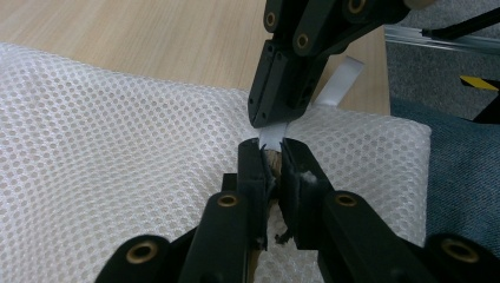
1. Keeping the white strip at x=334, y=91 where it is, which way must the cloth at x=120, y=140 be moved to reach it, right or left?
Right.
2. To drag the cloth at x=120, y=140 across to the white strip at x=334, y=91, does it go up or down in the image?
Up.
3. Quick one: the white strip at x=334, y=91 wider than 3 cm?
No.
